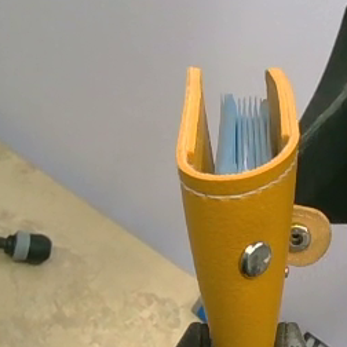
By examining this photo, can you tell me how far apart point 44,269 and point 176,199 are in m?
0.22

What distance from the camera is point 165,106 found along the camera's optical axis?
0.87 metres

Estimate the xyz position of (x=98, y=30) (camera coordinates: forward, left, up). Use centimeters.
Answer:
(88.7, 9.9, 19.7)

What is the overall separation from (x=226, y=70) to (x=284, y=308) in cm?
36.8

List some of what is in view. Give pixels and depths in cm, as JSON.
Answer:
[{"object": "card holder", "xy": [240, 196], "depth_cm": 9.1}]

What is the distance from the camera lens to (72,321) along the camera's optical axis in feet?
2.46

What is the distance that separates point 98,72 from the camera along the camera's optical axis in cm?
90.8

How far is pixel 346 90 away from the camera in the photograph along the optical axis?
9.55 inches

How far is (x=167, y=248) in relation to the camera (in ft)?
3.10

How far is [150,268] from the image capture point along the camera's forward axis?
0.89 metres

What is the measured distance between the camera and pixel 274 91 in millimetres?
106

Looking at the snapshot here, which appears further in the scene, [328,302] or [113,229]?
[113,229]

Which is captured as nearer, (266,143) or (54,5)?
(266,143)

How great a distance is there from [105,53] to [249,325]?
82.0cm

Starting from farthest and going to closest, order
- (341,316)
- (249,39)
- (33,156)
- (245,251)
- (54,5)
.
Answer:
(33,156) > (54,5) > (341,316) > (249,39) > (245,251)

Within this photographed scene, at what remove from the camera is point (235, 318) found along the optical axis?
0.10 meters

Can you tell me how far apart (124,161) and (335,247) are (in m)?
0.34

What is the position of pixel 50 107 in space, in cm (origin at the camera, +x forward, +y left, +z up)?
(96.8, 18.2, 9.7)
